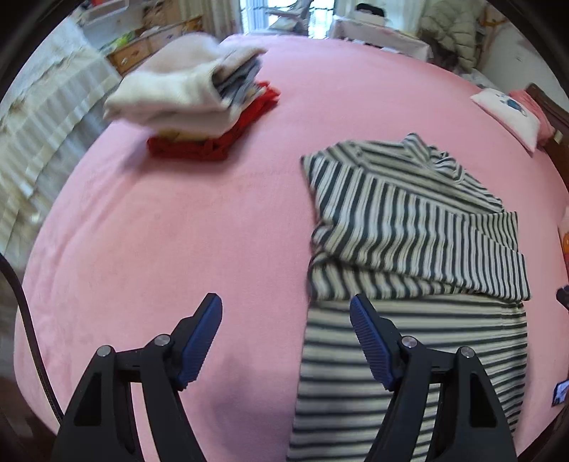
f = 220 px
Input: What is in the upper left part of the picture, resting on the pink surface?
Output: It's a stack of folded fabric, with white on top and red at the bottom.
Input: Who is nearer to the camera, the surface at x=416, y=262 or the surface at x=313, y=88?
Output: surface at x=416, y=262
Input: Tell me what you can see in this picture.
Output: A black two-fingered gripper is held over a pink-covered surface with a partly folded black-and-white striped garment on it, a stack of folded fabric at the top left, and a cluttered room in the background.
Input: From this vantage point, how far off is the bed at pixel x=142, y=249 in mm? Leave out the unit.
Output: 253
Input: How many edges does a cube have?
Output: Twelve edges
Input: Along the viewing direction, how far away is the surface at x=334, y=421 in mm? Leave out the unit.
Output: 165
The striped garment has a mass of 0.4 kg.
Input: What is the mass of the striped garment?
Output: The striped garment has a mass of 0.4 kg.
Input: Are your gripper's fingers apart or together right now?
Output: The gripper is open, with its two fingers apart.
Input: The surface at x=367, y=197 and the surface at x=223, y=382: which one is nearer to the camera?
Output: surface at x=223, y=382
